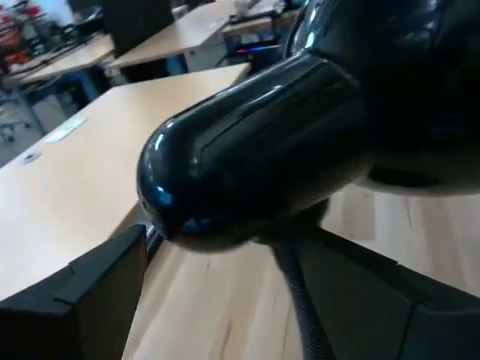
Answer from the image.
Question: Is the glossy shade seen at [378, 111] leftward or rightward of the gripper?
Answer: Right.

